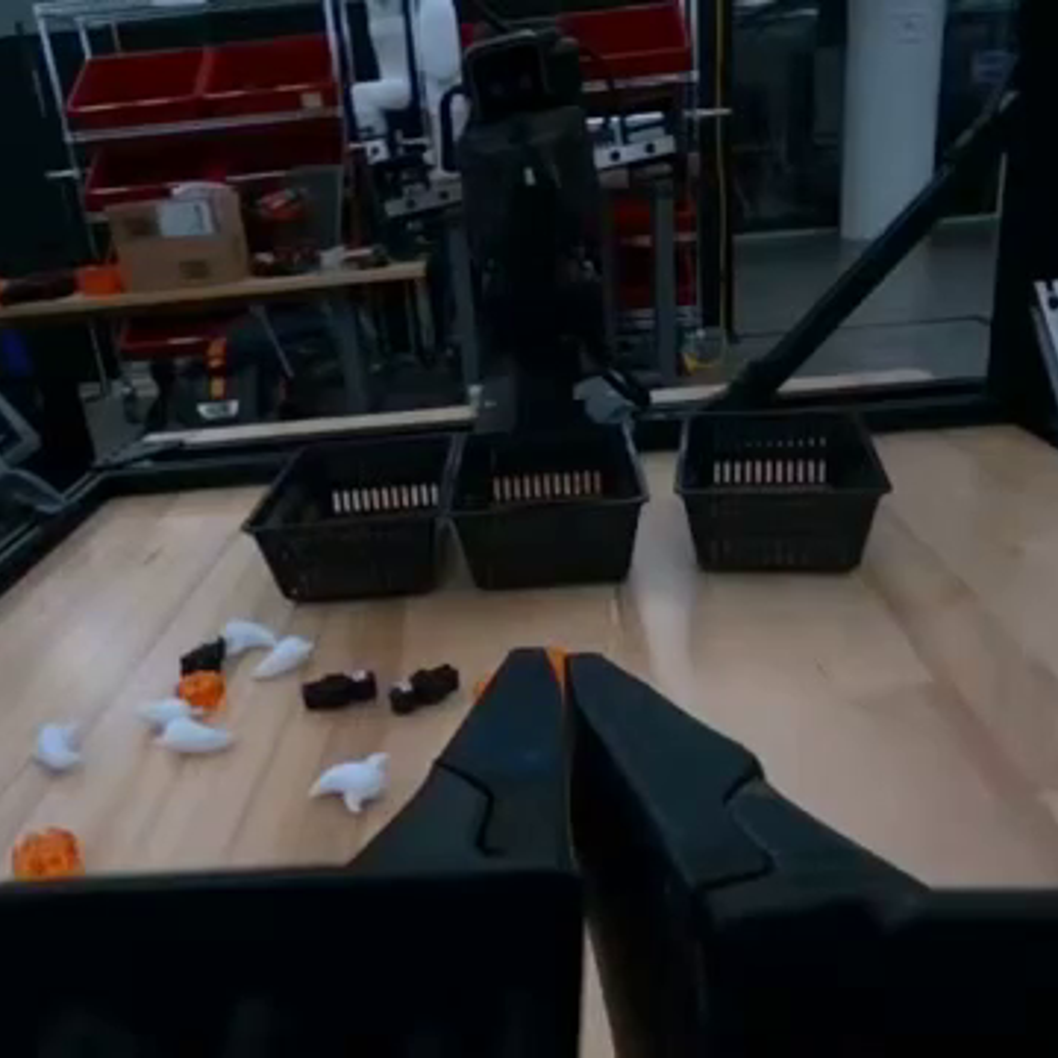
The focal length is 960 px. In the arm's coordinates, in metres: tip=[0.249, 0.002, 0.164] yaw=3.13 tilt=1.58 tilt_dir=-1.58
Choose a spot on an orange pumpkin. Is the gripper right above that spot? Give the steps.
Orange pumpkin: at (48, 856)
Going straight down, the gripper lands: below the picture
Gap right in the picture ≈ -0.202 m
Gap up in the picture ≈ 0.198 m
Picture right, in the arm's axes = (cos(yaw), sin(yaw)) = (cos(3.13), sin(3.13)) = (-1.000, 0.012)
Picture up, in the arm's axes = (-sin(yaw), cos(yaw)) = (-0.012, -1.000)
Move = gap right · picture right + gap up · picture up = -0.202 · (-1.000, 0.012) + 0.198 · (-0.012, -1.000) = (0.200, -0.200) m
Target = tip + move = (0.249, 0.002) + (0.200, -0.200) = (0.449, -0.198) m
Length of the move = √(0.200² + (-0.200)²) = 0.283 m
Lined up (within 0.02 m)? 0.283 ≥ 0.02, so no
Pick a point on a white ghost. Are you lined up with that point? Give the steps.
White ghost: at (354, 780)
Going straight down, the gripper lands: below the picture
Gap right in the picture ≈ -0.091 m
Gap up in the picture ≈ 0.232 m
Picture right, in the arm's axes = (cos(yaw), sin(yaw)) = (cos(3.13), sin(3.13)) = (-1.000, 0.012)
Picture up, in the arm's axes = (-sin(yaw), cos(yaw)) = (-0.012, -1.000)
Move = gap right · picture right + gap up · picture up = -0.091 · (-1.000, 0.012) + 0.232 · (-0.012, -1.000) = (0.088, -0.233) m
Target = tip + move = (0.249, 0.002) + (0.088, -0.233) = (0.337, -0.231) m
Length of the move = √(0.088² + (-0.233)²) = 0.249 m
Lined up (within 0.02 m)? 0.249 ≥ 0.02, so no
